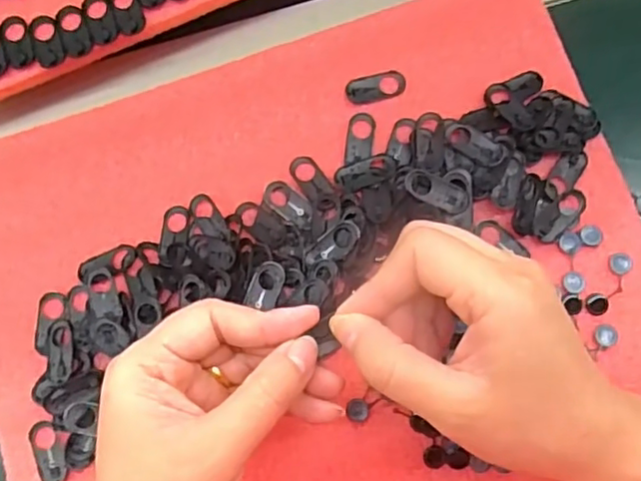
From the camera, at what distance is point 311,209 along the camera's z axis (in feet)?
1.064

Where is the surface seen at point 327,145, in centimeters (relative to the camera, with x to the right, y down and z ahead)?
(0.4, -5.0, 33.1)

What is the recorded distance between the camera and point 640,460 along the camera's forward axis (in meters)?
0.230

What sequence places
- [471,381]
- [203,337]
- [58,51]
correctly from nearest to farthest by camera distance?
[471,381]
[203,337]
[58,51]

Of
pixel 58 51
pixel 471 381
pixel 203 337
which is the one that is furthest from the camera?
pixel 58 51

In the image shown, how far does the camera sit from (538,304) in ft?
0.732

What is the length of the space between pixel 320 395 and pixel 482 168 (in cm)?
14.3

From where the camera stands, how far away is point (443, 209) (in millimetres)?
312

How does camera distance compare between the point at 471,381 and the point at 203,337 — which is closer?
the point at 471,381

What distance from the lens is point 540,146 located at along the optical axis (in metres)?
0.324

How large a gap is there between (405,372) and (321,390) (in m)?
0.043

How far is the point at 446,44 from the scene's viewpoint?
33.9 centimetres

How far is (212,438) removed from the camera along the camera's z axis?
0.222 meters

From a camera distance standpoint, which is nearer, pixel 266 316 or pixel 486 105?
pixel 266 316

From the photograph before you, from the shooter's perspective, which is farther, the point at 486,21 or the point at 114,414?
the point at 486,21

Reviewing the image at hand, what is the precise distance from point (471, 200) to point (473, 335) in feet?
0.351

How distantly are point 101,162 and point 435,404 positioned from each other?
218mm

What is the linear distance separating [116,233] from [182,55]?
0.345ft

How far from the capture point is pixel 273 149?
33.2 cm

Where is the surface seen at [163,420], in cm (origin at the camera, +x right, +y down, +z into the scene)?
(-5.7, 6.6, 22.9)

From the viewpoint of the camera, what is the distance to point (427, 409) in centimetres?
22.5

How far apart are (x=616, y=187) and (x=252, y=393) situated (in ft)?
0.716

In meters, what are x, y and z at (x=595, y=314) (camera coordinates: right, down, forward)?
(0.136, 0.037, 0.311)
